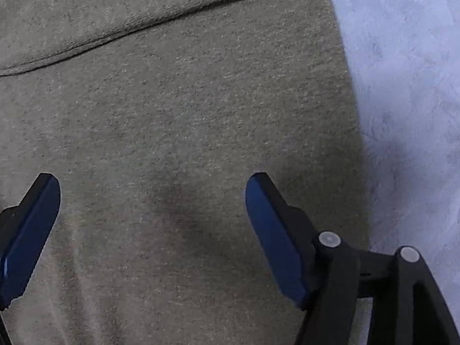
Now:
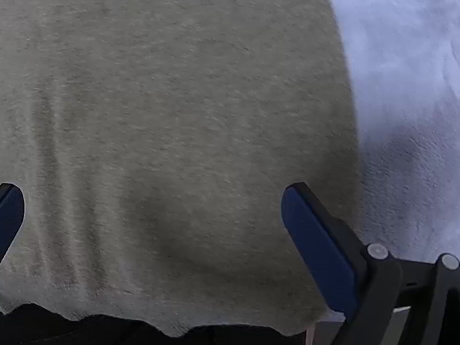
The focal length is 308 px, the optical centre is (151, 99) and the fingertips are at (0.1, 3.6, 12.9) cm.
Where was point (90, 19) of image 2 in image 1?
[104, 140]
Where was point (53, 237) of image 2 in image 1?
[75, 333]
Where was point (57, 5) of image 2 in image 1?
[64, 118]
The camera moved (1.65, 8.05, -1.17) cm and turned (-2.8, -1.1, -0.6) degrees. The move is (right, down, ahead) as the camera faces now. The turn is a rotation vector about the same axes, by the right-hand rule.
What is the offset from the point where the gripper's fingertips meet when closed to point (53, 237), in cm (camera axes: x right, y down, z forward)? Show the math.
In image 1: (75, 333)
Lens distortion: too large to triangulate
Depth by eye ≈ 23.0 cm
Right of the camera ≈ -8.1 cm
Down from the camera ≈ 11.5 cm
From the fingertips = (right, down, depth) - fingertips = (-8.1, 11.5, 23.0) - (0.1, 3.6, 12.9) = (-8.2, 7.9, 10.1) cm
Would the fingertips close on that exact spot? no
